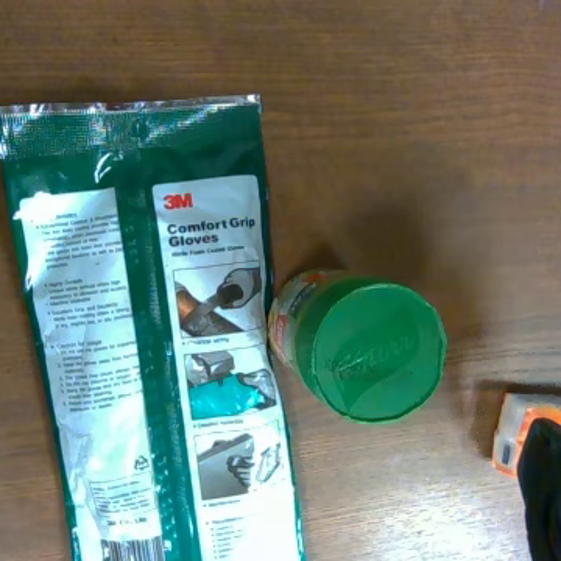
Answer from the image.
Which way, leftward or rightward in the camera's view, must the packet at pixel (136, 176) be slid to knock into the green-lidded jar at pixel (357, 334)?
Answer: rightward
Does a tool sliding straight from the green-lidded jar at pixel (357, 334) to the packet at pixel (136, 176) move toward the image's right edge?
Answer: no
